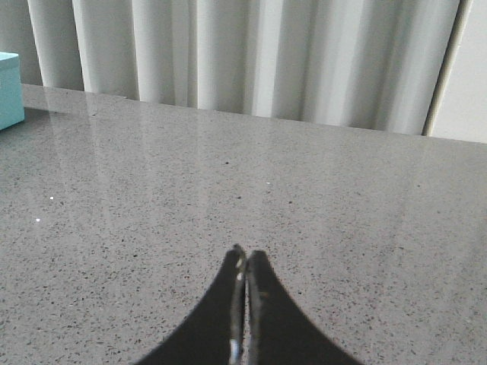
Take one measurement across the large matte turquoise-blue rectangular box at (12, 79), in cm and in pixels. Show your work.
Actual size: about 10.6 cm
Endpoints: (12, 53), (12, 124)
Size in pixels = 124 - 53 = 71 px
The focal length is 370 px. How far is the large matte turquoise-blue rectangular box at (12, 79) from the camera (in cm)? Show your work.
Distance = focal length * actual size / size in pixels = 370 * 10.6 / 71 = 55.2 cm
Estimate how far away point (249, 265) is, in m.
0.101
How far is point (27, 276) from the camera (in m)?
0.311
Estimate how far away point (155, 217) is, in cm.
39.2
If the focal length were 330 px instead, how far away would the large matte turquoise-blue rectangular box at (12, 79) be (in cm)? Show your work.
Distance = focal length * actual size / size in pixels = 330 * 10.6 / 71 = 49.3 cm
